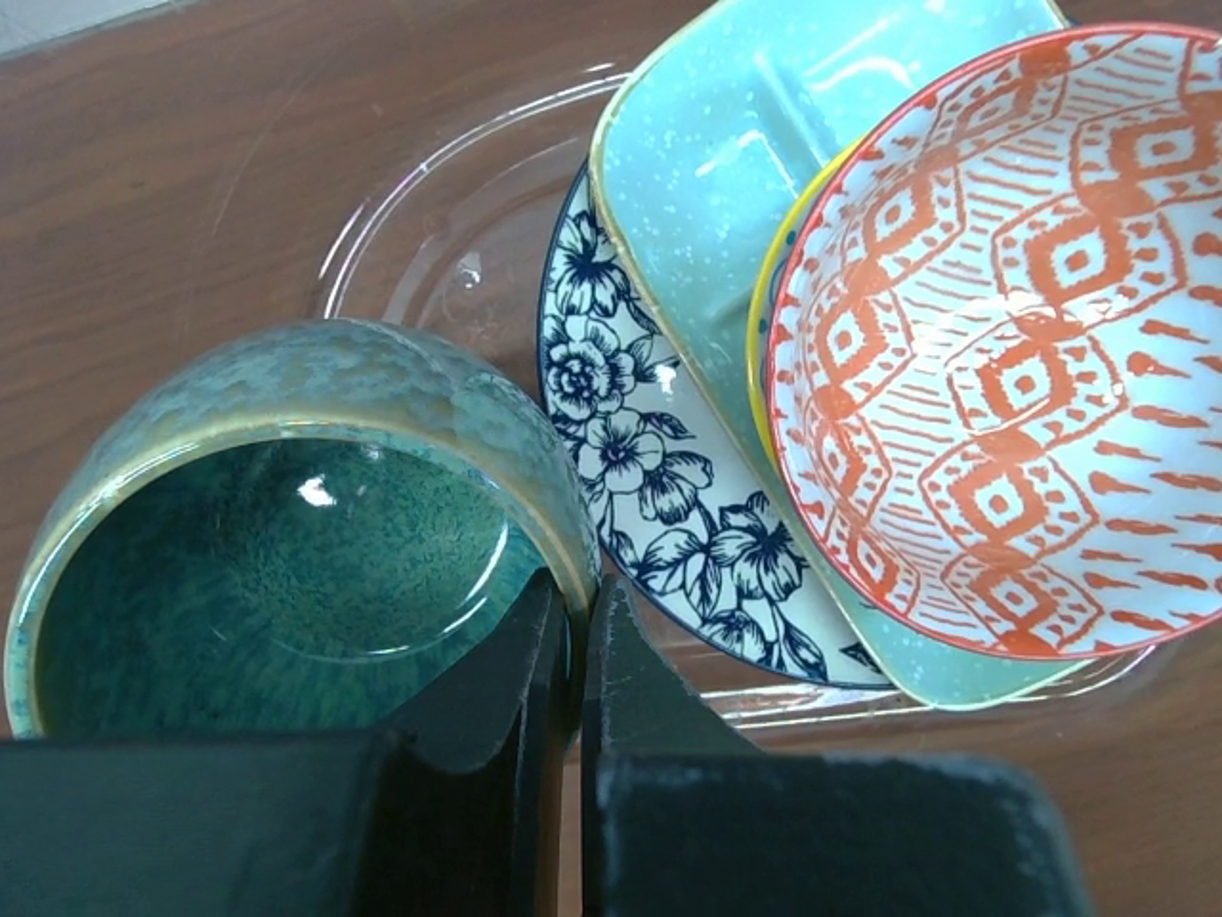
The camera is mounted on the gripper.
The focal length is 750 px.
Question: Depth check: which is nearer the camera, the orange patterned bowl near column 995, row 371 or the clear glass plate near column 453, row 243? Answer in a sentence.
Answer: From the camera's viewpoint, the closer of the orange patterned bowl near column 995, row 371 and the clear glass plate near column 453, row 243 is the orange patterned bowl.

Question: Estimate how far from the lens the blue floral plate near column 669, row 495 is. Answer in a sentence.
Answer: The distance between the lens and the blue floral plate near column 669, row 495 is 9.6 in.

